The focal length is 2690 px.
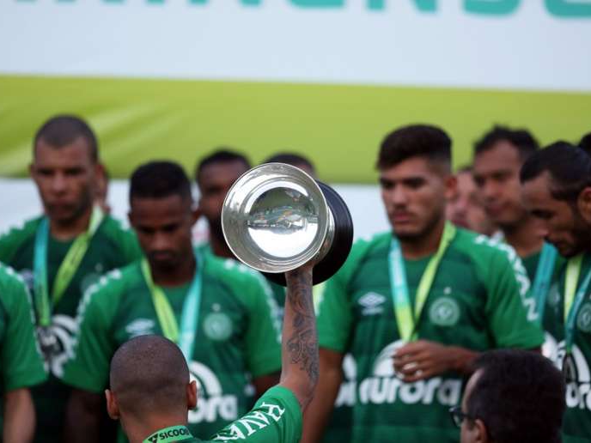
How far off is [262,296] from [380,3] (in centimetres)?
398

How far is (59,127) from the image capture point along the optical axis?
48.8 ft

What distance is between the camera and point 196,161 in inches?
663

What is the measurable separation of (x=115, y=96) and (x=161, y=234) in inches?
134

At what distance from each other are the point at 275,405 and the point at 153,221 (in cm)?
514

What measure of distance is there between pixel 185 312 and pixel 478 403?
5317 mm

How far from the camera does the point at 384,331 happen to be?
41.2 ft

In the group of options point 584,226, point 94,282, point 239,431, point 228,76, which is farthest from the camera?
point 228,76

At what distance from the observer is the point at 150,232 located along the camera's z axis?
1336cm

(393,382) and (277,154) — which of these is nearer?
(393,382)

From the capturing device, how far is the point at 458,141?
56.2ft

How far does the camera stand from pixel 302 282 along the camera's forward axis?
8.34 metres

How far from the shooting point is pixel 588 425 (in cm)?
1153

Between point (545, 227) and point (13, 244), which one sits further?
point (13, 244)

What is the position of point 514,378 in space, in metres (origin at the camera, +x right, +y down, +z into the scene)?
(0.65, 0.47, 7.99)

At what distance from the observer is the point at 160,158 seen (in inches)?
661

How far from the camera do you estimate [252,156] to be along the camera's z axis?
1688 cm

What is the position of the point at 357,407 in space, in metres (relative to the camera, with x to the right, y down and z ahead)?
(0.29, 0.87, 12.56)

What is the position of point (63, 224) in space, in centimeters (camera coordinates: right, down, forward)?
(-125, 2, 1450)

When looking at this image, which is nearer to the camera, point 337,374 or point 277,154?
point 337,374

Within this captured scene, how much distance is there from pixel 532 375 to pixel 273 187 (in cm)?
95

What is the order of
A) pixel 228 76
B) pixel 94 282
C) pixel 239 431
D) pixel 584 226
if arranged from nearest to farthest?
pixel 239 431, pixel 584 226, pixel 94 282, pixel 228 76

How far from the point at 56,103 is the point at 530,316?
16.3 ft
